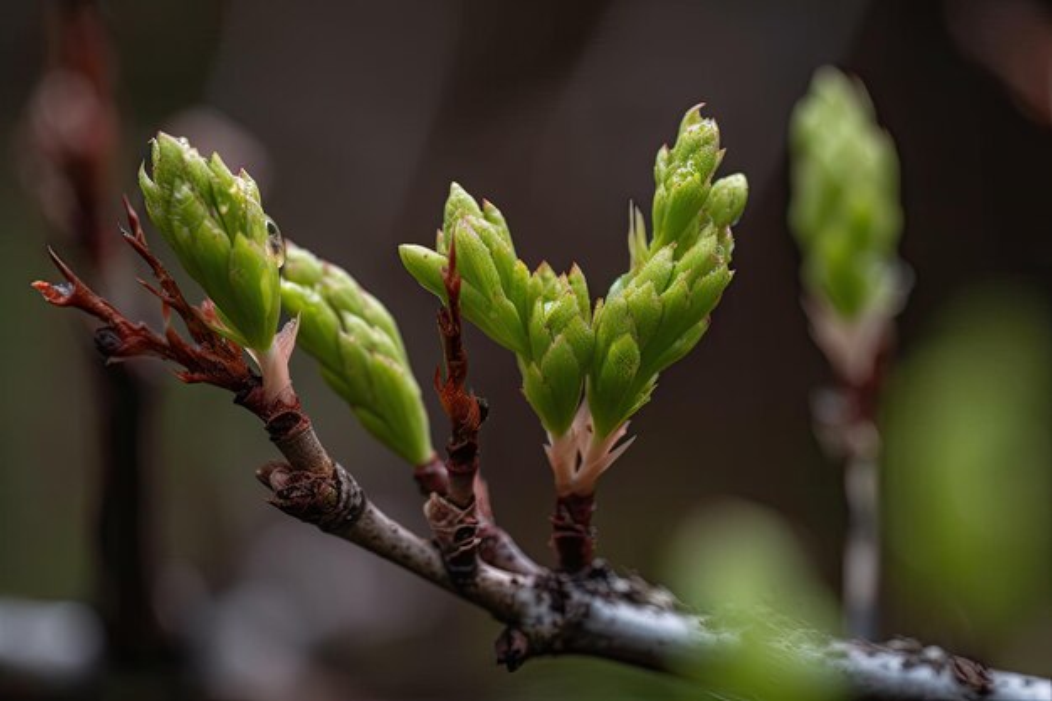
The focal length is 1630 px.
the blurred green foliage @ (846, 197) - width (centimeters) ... 1.0
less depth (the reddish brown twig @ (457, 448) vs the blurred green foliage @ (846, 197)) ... reddish brown twig
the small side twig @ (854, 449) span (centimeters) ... 2.9
